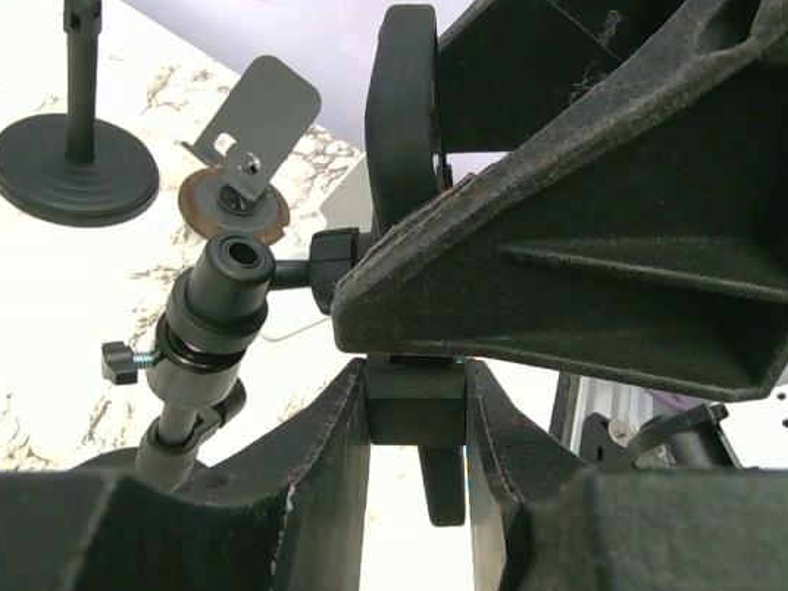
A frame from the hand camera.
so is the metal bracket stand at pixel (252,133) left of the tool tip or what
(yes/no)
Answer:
Yes
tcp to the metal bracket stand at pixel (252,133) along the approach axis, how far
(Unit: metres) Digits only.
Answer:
0.304
